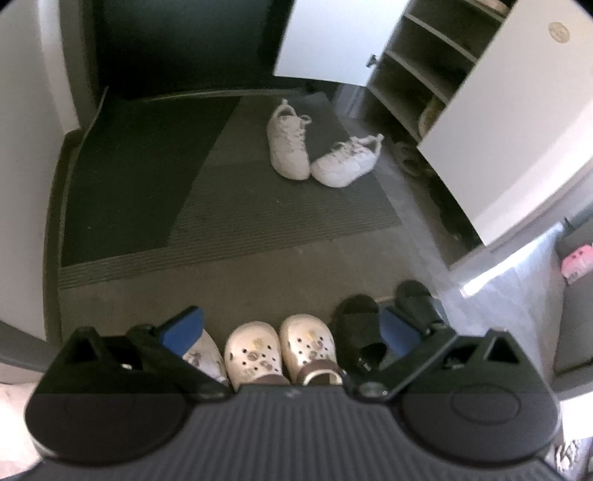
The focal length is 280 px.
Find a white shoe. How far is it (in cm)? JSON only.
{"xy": [351, 159], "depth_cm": 79.9}
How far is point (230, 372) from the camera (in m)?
0.478
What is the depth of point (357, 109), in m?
1.051
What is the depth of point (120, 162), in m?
0.674
